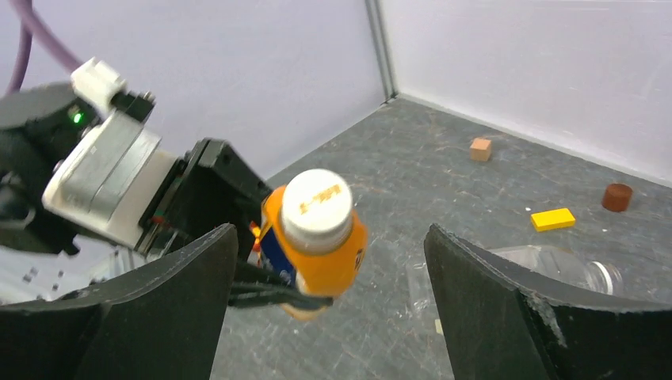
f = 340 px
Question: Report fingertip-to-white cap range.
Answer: 14 mm, roughly.

